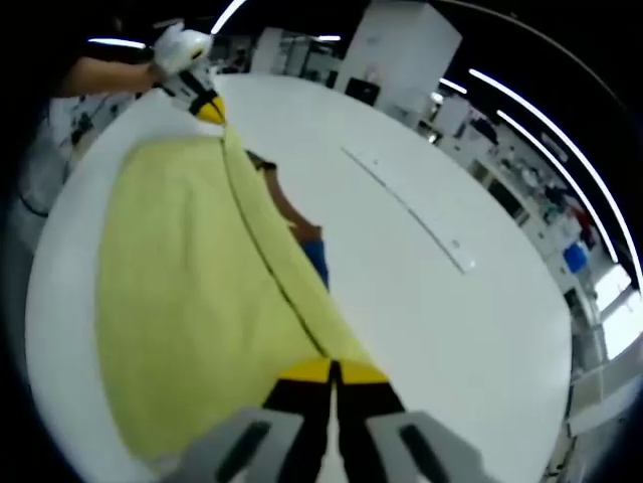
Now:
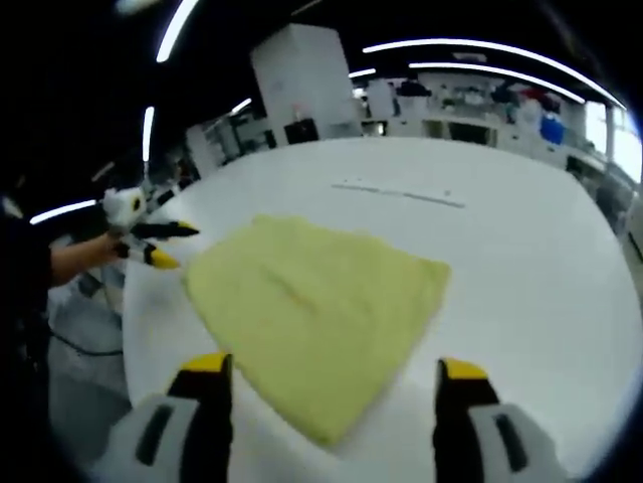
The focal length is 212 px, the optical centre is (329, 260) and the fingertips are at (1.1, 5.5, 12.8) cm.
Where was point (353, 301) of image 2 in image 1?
[239, 311]
